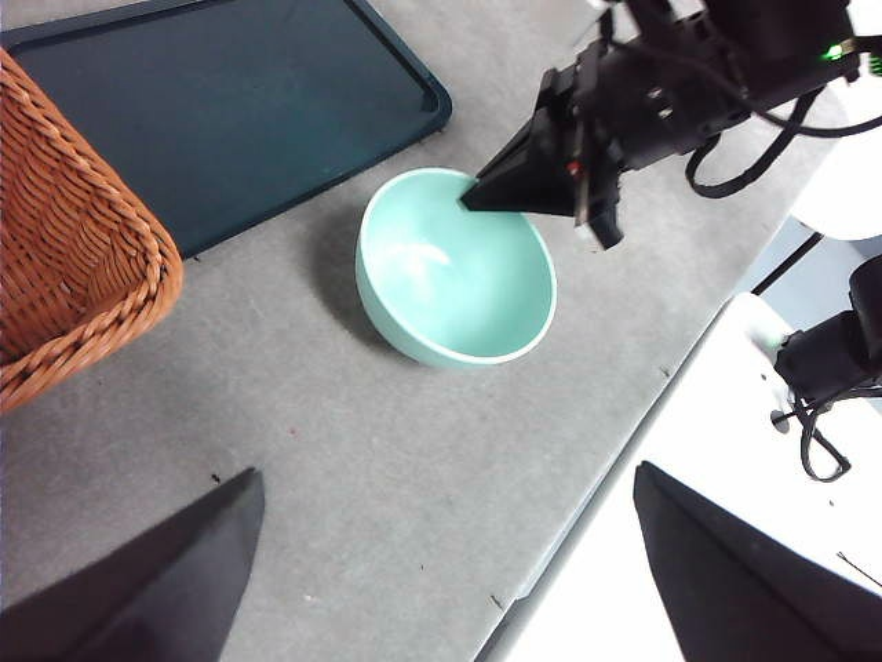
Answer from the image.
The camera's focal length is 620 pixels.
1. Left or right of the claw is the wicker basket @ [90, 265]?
left
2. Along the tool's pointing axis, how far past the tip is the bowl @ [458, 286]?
approx. 293 millimeters
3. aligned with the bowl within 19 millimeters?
no
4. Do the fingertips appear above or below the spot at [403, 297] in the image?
below
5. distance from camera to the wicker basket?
approx. 292 millimeters
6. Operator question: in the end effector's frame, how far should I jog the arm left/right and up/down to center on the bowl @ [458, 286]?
right by 3 millimeters and down by 45 millimeters
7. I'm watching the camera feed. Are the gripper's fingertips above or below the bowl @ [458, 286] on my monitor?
below
